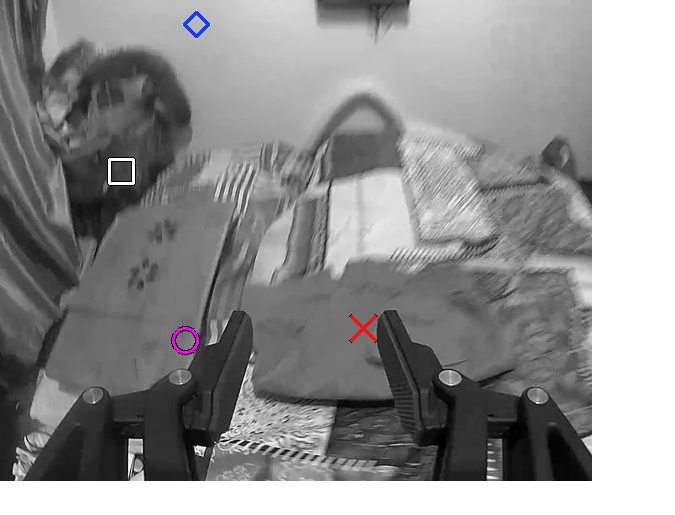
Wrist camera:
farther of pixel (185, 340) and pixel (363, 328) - Pixel (185, 340).
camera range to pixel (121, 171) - 46.5 inches.
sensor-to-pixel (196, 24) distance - 45.3 inches.
